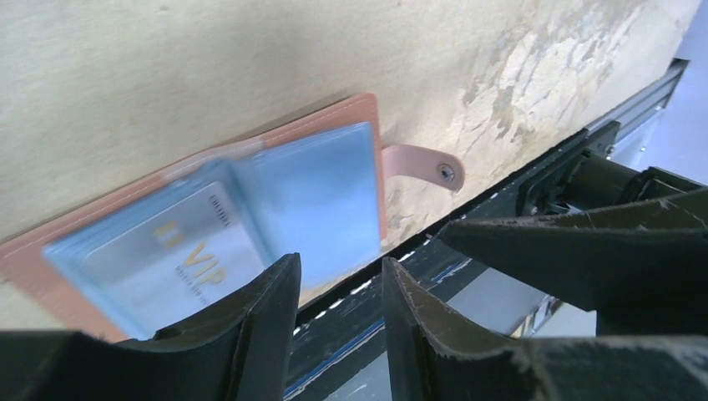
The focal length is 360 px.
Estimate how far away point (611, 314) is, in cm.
14.6
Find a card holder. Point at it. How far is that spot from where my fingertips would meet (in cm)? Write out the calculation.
Where the fingertips would meet: pixel (340, 262), depth ≈ 14.8 cm
Card holder: pixel (303, 173), depth ≈ 16.6 cm
Ahead = object depth - fingertip depth = 16.6 - 14.8 = 1.8 cm
Right of the fingertips ≈ -1.8 cm
Down from the fingertips ≈ -3.8 cm
Straight-line distance = √(ahead² + right² + down²) = √(1.8² + (-1.8)² + (-3.8)²) = 4.6 cm
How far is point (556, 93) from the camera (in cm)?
32.5
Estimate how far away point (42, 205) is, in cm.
12.2
